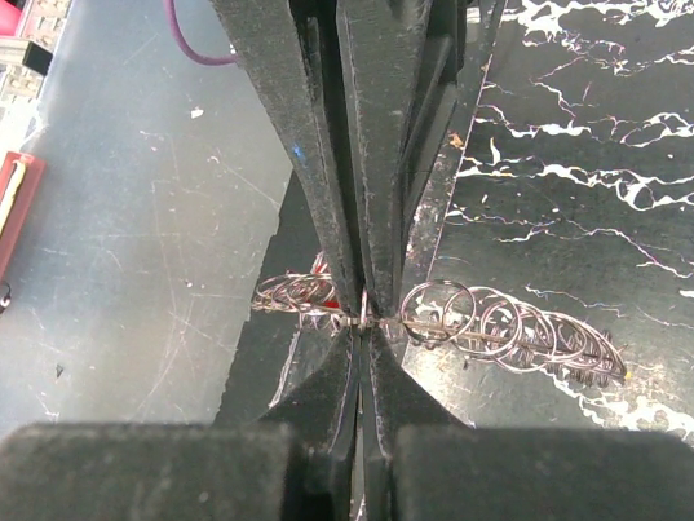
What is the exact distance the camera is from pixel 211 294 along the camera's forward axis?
1.577ft

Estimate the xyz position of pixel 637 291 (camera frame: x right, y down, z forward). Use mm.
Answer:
(204, 22, 344)

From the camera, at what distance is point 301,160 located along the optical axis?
4.74 inches

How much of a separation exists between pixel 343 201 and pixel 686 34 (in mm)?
377

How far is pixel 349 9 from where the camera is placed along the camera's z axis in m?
0.10

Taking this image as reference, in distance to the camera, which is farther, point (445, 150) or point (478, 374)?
point (445, 150)

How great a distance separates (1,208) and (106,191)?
0.370 ft

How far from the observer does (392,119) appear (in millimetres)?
113

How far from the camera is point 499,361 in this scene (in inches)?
14.51

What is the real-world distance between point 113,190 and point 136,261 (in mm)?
91

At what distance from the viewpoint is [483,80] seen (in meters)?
0.42

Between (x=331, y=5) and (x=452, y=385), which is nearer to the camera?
(x=331, y=5)

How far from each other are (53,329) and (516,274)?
0.48 meters

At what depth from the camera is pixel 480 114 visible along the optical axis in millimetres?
413

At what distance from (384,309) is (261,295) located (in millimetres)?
331

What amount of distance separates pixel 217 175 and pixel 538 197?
301 mm

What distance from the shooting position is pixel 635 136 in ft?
1.19

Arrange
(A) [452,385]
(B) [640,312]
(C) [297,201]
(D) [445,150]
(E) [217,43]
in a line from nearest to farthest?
(B) [640,312]
(A) [452,385]
(D) [445,150]
(C) [297,201]
(E) [217,43]

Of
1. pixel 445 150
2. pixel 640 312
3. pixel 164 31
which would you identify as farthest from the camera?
pixel 164 31

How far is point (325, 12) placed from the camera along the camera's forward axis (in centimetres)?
12.3

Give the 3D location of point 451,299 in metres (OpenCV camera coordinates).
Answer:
(0.081, 0.030, 0.389)

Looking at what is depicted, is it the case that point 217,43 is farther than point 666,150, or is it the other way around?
point 217,43

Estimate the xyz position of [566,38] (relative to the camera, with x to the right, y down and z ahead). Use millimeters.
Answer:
(175, -177, 397)
